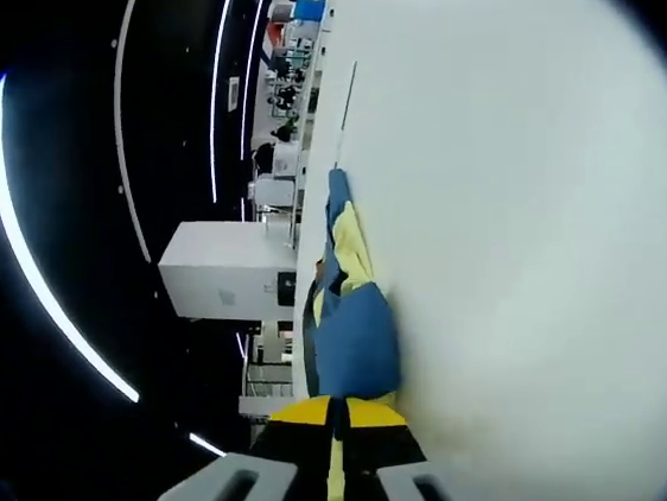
the spot at (226, 248) depth estimate: 289.6 cm
more remote of the spot at (249, 398) and the spot at (392, 266): The spot at (249, 398)
the spot at (500, 183) z-depth: 7.3 cm
which nearer the spot at (375, 238) or the spot at (429, 75): The spot at (429, 75)
depth of the spot at (361, 217): 23.8 cm
